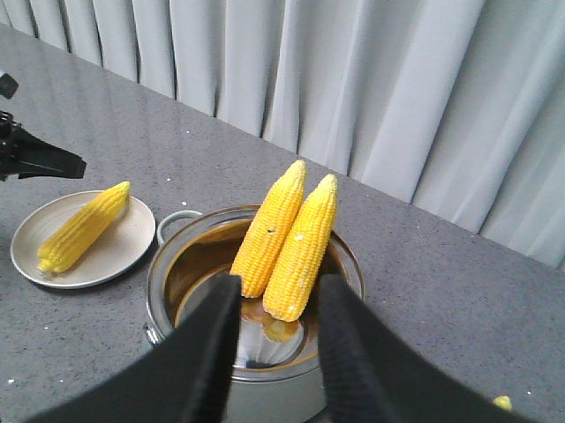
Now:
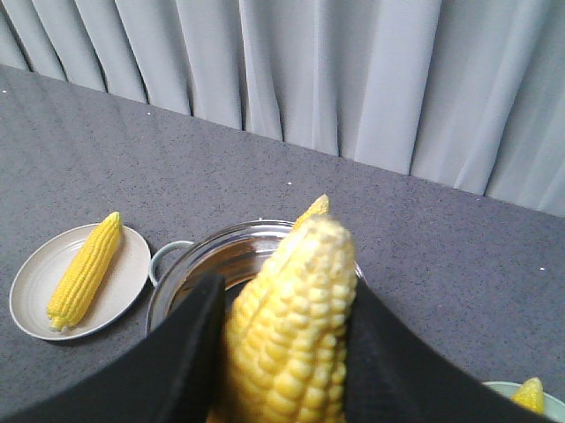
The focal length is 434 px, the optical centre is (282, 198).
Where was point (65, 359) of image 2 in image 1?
[54, 306]
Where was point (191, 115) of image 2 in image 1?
[213, 117]
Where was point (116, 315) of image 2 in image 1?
[112, 275]
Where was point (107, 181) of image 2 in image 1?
[124, 158]
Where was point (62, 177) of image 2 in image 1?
[81, 147]
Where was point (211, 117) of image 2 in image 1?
[232, 121]
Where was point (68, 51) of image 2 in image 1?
[111, 38]
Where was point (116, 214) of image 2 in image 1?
[127, 184]
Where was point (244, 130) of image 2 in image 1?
[262, 138]
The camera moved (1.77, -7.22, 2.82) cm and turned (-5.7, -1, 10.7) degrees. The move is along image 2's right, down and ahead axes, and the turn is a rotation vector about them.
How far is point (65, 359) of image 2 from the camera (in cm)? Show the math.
In image 1: (54, 306)
Lens distortion: small
With the camera's turn undone = (54, 306) rotated by (5.7, 1, -10.7) degrees = (88, 299)
Parallax in y = 299 − 359 = -60 px
Pixels from centre = 299 − 198 = 101 px
Depth = (focal length × move down − pixels from centre × move ahead) ÷ parallax = (434 × (-7.22) − 101 × 2.82) ÷ (-60) = (-3133.48 − 284.82) ÷ (-60) = -3418.3 ÷ (-60) = 57.0 cm
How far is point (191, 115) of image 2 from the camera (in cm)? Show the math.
In image 1: (213, 117)
Lens distortion: small
With the camera's turn undone = (213, 117) rotated by (5.7, 1, -10.7) degrees = (201, 86)
Parallax in y = 86 − 115 = -29 px
Pixels from centre = 86 − 198 = -112 px
Depth = (focal length × move down − pixels from centre × move ahead) ÷ parallax = (434 × (-7.22) − (-112) × 2.82) ÷ (-29) = (-3133.48 − (-315.84)) ÷ (-29) = -2817.64 ÷ (-29) = 97.2 cm
